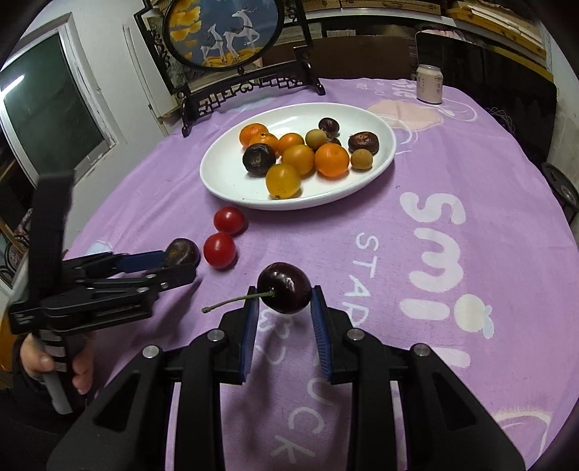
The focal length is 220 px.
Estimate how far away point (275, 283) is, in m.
0.114
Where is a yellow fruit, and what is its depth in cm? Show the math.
Pixel: (282, 179)
Edge pixels: (266, 186), (299, 175)
Apparent size = √((299 - 266)² + (186 - 175)²) = 35 px
Real size ≈ 3.4 cm
Depth = focal length × real size / apparent size = 220 × 3.4 / 35 = 21.4 cm
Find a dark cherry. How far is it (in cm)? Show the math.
Pixel: (282, 278)
Edge pixels: (273, 309), (295, 266)
Apparent size = √((295 - 273)² + (309 - 266)²) = 48 px
Real size ≈ 2.6 cm
Depth = focal length × real size / apparent size = 220 × 2.6 / 48 = 11.9 cm
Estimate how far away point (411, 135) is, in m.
0.275
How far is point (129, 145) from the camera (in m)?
1.056
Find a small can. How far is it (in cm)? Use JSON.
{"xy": [429, 75], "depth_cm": 30.8}
